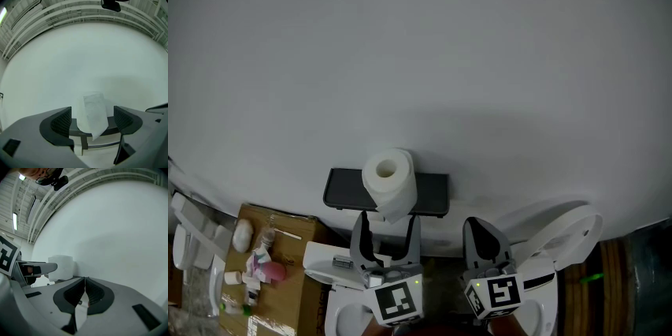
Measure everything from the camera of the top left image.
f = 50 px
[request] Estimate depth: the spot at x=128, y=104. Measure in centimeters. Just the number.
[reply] 18.1
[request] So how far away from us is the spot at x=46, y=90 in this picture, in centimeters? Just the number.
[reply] 27.5
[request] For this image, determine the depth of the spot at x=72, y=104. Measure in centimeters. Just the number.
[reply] 23.1
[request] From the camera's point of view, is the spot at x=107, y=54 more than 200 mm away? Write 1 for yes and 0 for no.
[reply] 1
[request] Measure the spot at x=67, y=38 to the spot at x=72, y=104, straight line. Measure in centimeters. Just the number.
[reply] 60.3
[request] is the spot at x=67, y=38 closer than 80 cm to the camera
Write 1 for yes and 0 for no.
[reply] 1
